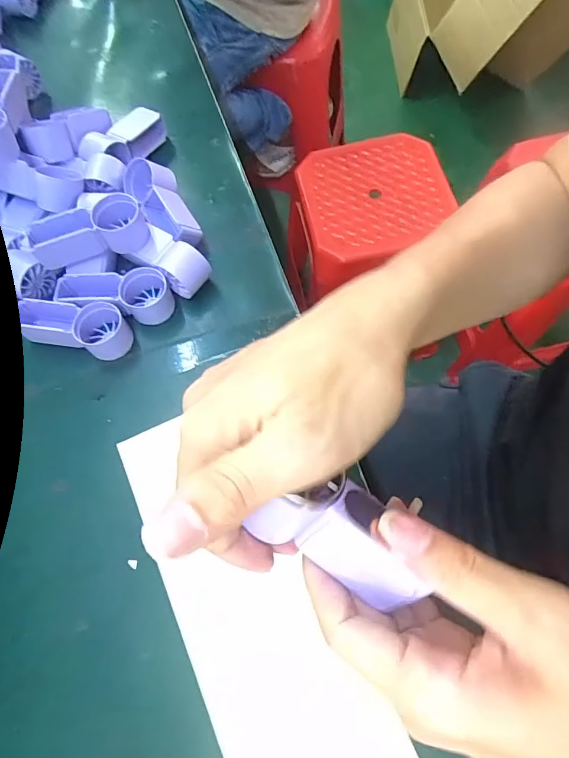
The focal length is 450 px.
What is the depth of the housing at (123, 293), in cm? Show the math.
Opposite edges: (58, 280), (174, 312)
True span ≈ 10.4 cm
Apparent span = √((174 - 58)² + (312 - 280)²) = 120 px
Depth = focal length × true span / apparent span = 450 × 10.4 / 120 = 39.0 cm
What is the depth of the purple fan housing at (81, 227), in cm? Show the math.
Opposite edges: (32, 253), (143, 216)
True span ≈ 9.9 cm
Apparent span = √((143 - 32)² + (253 - 216)²) = 117 px
Depth = focal length × true span / apparent span = 450 × 9.9 / 117 = 38.1 cm
